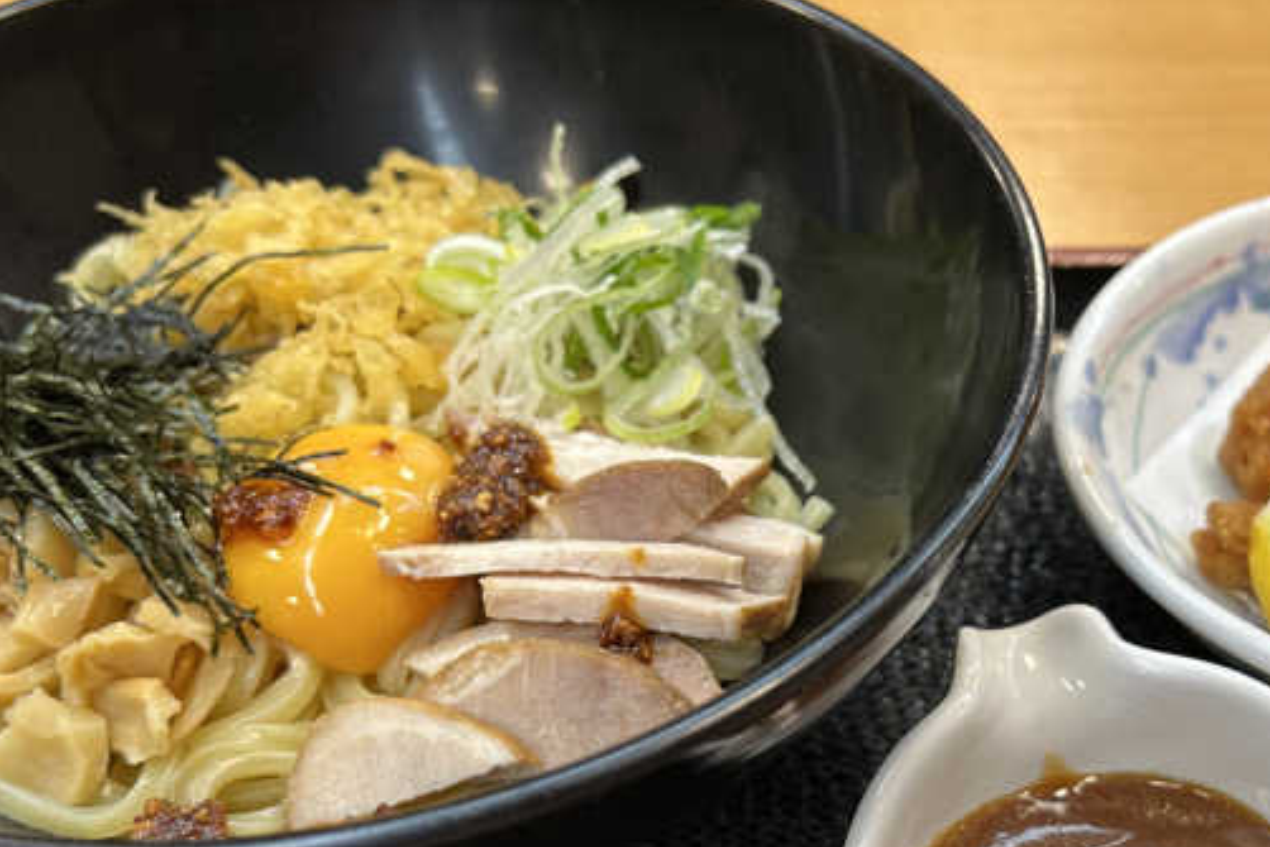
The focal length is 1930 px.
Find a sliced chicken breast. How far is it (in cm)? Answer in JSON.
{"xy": [567, 560], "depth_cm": 31.3}
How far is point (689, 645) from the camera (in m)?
0.31
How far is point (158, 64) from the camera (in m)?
0.37
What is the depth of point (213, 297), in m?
0.36
